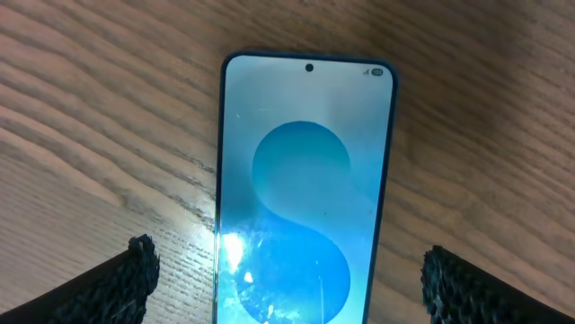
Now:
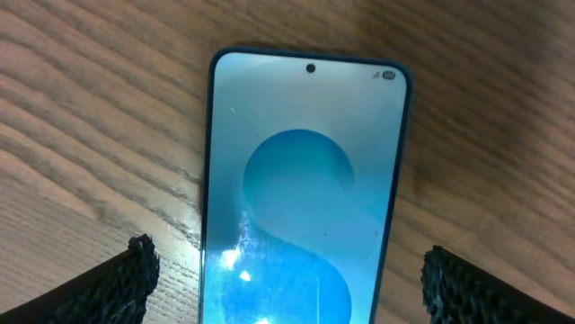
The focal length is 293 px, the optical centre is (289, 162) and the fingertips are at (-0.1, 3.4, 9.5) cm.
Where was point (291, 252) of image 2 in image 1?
[296, 229]
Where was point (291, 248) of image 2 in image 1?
[295, 226]
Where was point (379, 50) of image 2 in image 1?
[368, 51]
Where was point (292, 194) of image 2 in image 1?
[295, 179]
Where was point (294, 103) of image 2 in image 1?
[295, 98]
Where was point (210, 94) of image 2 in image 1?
[222, 93]
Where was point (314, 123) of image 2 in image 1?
[313, 115]
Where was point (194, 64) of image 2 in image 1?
[207, 66]
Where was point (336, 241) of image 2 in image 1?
[335, 220]
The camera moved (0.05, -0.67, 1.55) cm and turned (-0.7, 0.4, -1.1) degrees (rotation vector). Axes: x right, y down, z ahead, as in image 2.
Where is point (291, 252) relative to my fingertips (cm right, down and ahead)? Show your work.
Match in image 1: (296, 229)
Lens distortion: small
Without the rotation = (296, 229) rotated by (0.7, -0.4, 1.1) degrees = (293, 225)
Shift in y = 225 - 252 = -27 px
Pixels from centre = 225 - 162 = 63 px
Depth = (focal length * move down - pixels from centre * move ahead) / shift = (293 * (-0.67) - 63 * 1.55) / (-27) = (-196.31 - 97.65) / (-27) = -293.96 / (-27) = 10.9 cm
Right of the camera = (x - centre x) * depth / focal length = (291 - 289) * 10.9 / 293 = 0.1 cm
Down from the camera = (y - centre y) * depth / focal length = (252 - 162) * 10.9 / 293 = 3.3 cm
Offset = (right, down, depth) - fingertips = (0.1, 3.3, 10.9) - (-0.1, 3.4, 9.5) = (0.2, -0.1, 1.4) cm
Between the fingers? maybe
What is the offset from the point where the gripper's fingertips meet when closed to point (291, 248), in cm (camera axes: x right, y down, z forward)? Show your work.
Match in image 1: (295, 226)
Lens distortion: small
Without the rotation = (295, 226) rotated by (0.7, -0.4, 1.1) degrees = (292, 222)
Shift in y = 222 - 248 = -26 px
Pixels from centre = 222 - 162 = 60 px
Depth = (focal length * move down - pixels from centre * move ahead) / shift = (293 * (-0.67) - 60 * 1.55) / (-26) = (-196.31 - 93) / (-26) = -289.31 / (-26) = 11.1 cm
Right of the camera = (x - centre x) * depth / focal length = (291 - 289) * 11.1 / 293 = 0.1 cm
Down from the camera = (y - centre y) * depth / focal length = (248 - 162) * 11.1 / 293 = 3.3 cm
Offset = (right, down, depth) - fingertips = (0.1, 3.3, 11.1) - (-0.1, 3.4, 9.5) = (0.2, -0.1, 1.6) cm
Between the fingers? maybe
